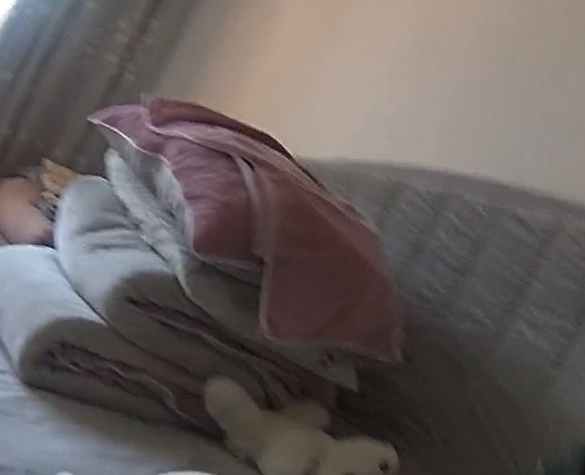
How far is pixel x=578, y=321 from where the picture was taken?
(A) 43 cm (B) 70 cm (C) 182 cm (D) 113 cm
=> (D) 113 cm
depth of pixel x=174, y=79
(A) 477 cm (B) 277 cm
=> (B) 277 cm
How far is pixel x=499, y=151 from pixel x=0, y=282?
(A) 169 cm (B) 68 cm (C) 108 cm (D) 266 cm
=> (C) 108 cm
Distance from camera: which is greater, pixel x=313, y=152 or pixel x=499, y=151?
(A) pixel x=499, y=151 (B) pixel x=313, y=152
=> (B) pixel x=313, y=152
